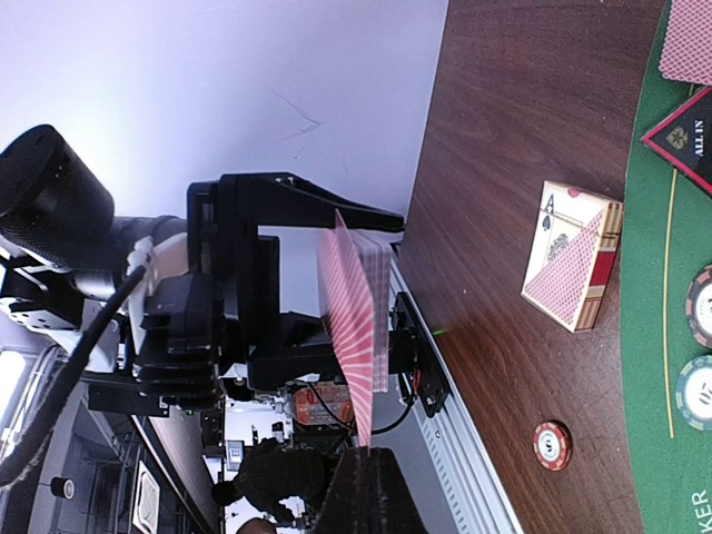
Query: Please verify whether the lens is less than 50 cm from the desk at (x=501, y=167). Yes or no?
Result: Yes.
Query: I'd like the distance from the camera to the spot at pixel (x=157, y=26).
Result: 39.5 cm.
Query: What's the spatial distance between the spot at pixel (x=157, y=26) and the desk at (x=501, y=167)?
Result: 48.0 cm.
Query: Check: the spot at pixel (x=428, y=199) nearer than 100 cm to camera? Yes or no?
Result: Yes.
